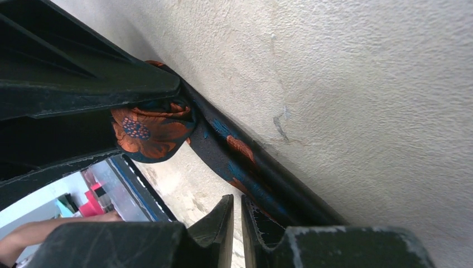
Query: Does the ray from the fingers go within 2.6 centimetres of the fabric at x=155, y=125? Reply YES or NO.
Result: NO
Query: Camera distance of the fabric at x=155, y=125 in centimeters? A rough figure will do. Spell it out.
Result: twelve centimetres
